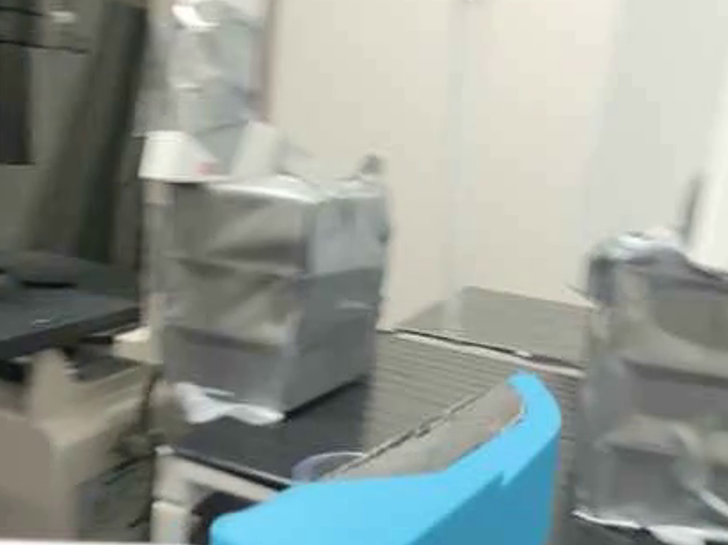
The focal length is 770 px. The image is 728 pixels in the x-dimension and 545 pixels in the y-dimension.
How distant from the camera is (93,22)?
136.5cm

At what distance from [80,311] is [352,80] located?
890 millimetres

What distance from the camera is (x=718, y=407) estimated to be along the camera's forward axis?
29.6cm

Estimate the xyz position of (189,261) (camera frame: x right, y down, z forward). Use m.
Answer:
(-0.091, -0.005, 0.414)

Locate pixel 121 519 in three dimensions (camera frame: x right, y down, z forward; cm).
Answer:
(-15.1, 15.6, 49.9)

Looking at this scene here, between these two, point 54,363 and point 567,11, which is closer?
point 54,363

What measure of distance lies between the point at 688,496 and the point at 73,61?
128.4 cm

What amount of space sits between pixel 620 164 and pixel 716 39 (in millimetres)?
145

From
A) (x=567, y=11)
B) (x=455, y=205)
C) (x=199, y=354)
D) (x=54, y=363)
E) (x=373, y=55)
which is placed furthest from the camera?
(x=373, y=55)

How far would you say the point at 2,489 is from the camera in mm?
471

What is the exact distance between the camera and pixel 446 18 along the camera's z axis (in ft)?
3.945

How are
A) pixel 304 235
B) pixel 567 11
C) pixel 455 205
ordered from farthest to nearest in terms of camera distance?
pixel 567 11 → pixel 304 235 → pixel 455 205

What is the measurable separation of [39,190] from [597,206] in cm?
101.7

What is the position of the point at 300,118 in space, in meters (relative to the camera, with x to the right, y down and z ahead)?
(-0.106, -0.263, 1.341)

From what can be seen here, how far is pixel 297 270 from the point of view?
1.261 ft

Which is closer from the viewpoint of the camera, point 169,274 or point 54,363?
point 169,274

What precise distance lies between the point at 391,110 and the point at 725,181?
100.3cm

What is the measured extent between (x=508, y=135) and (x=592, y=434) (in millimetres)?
915

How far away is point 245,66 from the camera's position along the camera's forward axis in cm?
42.2

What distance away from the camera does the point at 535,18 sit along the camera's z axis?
1.140 metres

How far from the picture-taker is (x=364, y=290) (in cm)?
44.5

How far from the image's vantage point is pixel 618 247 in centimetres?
31.5

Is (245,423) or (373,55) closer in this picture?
(245,423)
